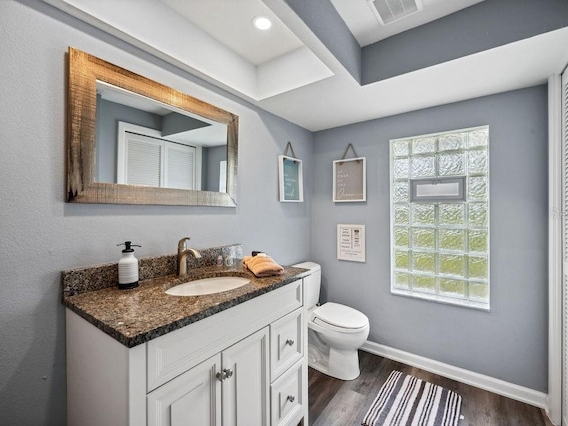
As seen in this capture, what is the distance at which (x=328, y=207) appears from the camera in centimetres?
260

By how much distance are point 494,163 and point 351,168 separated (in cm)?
107

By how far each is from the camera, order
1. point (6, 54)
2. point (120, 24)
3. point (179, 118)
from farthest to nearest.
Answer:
point (179, 118)
point (120, 24)
point (6, 54)

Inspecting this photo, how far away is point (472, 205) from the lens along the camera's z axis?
1919 mm

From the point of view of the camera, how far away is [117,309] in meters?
0.93

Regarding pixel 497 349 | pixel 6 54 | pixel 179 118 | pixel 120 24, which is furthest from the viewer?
pixel 497 349

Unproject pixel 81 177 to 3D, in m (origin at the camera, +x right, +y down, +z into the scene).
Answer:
(-0.88, -0.15, 1.14)

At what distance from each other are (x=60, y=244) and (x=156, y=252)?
1.35 ft

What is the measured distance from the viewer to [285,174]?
231cm

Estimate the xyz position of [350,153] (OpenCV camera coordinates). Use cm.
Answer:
(64, -57, 246)

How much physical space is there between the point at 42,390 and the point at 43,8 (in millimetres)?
1527

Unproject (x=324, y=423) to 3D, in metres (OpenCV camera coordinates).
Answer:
(0.24, 1.27, 1.55)

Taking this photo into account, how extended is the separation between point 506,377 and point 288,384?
5.22 ft

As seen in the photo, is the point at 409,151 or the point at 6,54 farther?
the point at 409,151

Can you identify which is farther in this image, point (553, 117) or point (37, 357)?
point (553, 117)

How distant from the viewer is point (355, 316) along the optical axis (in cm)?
202

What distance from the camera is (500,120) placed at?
1795 millimetres

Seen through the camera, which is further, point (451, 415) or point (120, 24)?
point (451, 415)

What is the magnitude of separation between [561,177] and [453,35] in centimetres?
106

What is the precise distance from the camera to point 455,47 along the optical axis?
1.40m

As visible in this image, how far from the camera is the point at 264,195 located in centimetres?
211

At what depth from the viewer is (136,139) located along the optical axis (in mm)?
1352

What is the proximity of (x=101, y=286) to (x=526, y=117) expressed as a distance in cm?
269
